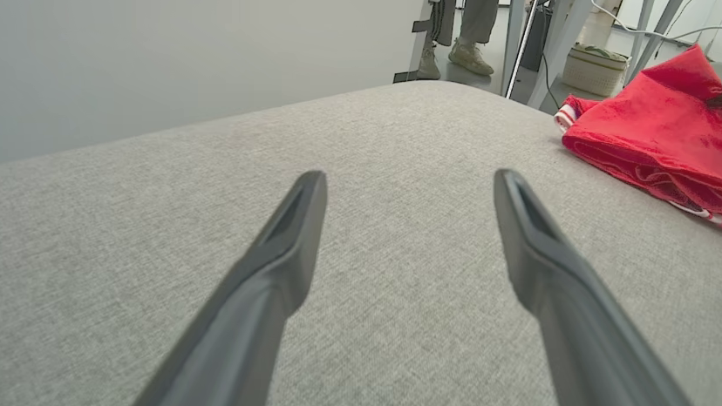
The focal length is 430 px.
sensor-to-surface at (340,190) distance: 26 cm
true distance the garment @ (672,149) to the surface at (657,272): 16 cm
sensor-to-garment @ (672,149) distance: 34 cm
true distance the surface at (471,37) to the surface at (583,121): 169 cm
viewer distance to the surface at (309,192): 10 cm
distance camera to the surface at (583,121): 37 cm
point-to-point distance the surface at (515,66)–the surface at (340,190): 116 cm
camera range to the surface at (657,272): 24 cm
